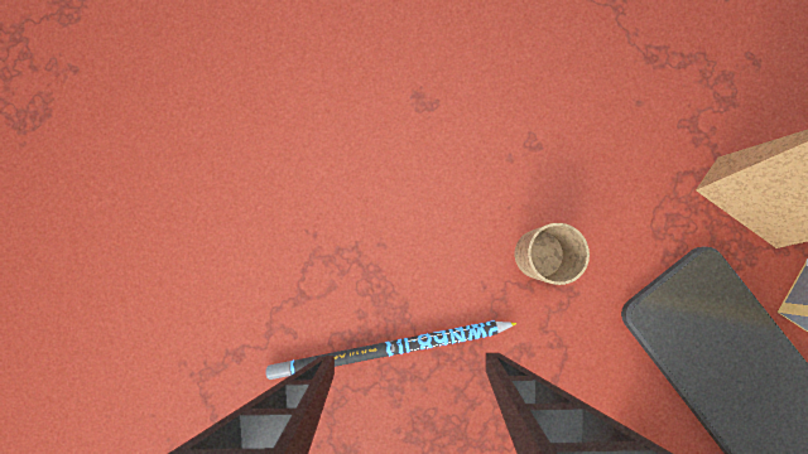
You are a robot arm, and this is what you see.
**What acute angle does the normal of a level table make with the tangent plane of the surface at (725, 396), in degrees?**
90

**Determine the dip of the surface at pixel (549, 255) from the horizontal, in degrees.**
0

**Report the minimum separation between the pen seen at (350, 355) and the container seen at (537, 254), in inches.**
1.1

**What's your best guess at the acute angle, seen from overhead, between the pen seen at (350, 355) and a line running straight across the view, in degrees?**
11

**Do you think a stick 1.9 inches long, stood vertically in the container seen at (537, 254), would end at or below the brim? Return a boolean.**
false

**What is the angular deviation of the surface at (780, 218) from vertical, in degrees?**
16

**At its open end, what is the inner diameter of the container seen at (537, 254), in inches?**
1.2

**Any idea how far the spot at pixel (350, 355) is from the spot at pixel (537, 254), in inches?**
4.8

